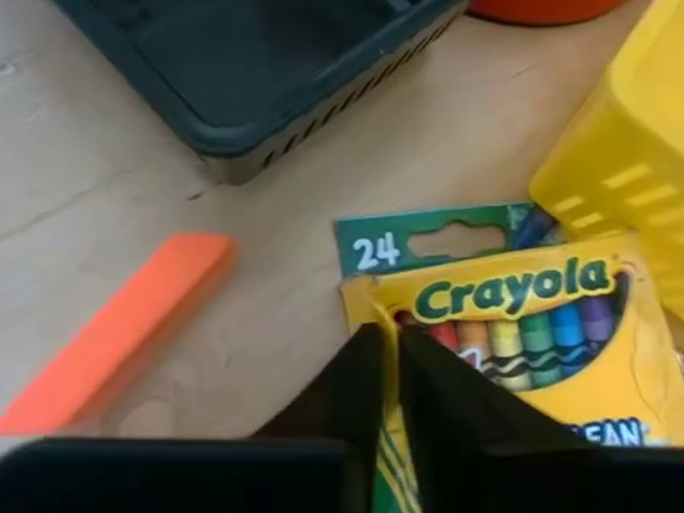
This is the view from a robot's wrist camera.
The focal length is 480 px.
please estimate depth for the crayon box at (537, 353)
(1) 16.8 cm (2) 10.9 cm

2

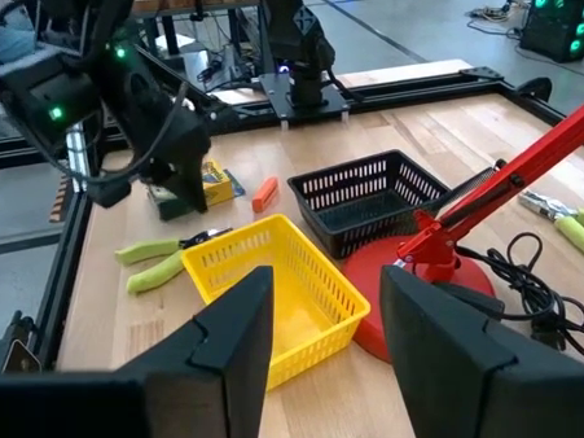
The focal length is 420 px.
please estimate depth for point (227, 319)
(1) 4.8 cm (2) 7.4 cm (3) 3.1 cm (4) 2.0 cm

2

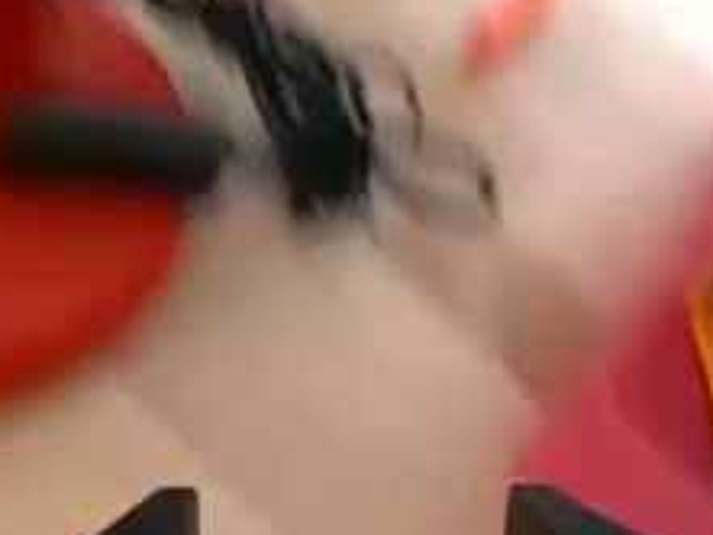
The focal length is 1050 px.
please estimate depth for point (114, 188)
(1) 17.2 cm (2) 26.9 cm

2

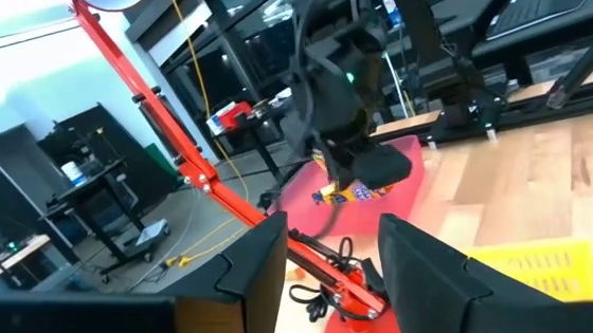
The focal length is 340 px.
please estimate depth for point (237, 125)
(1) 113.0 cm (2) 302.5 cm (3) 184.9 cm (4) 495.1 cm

2

